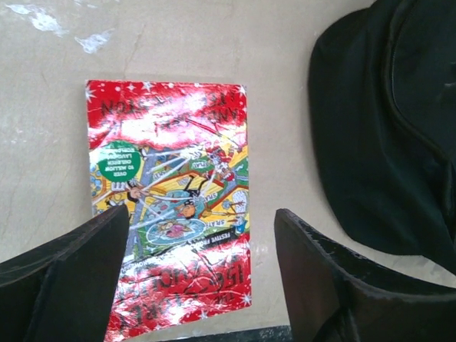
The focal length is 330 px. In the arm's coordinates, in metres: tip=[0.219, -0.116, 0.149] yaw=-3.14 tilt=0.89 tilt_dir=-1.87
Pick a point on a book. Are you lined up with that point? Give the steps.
Book: at (168, 196)
Where the gripper would land if it went straight down: (155, 189)
Gap right in the picture ≈ 0.011 m
Gap up in the picture ≈ -0.005 m
Picture right, in the arm's axes = (cos(yaw), sin(yaw)) = (cos(-3.14), sin(-3.14)) = (-1.000, -0.002)
Picture up, in the arm's axes = (-sin(yaw), cos(yaw)) = (0.002, -1.000)
Move = gap right * picture right + gap up * picture up = 0.011 * (-1.000, -0.002) + (-0.005) * (0.002, -1.000) = (-0.011, 0.005) m
New position = tip + move = (0.219, -0.116) + (-0.011, 0.005) = (0.208, -0.111) m
Length of the move = sqrt((-0.011)^2 + 0.005^2) = 0.012 m
Lined up (within 0.02 m)? 0.012 < 0.02, so yes
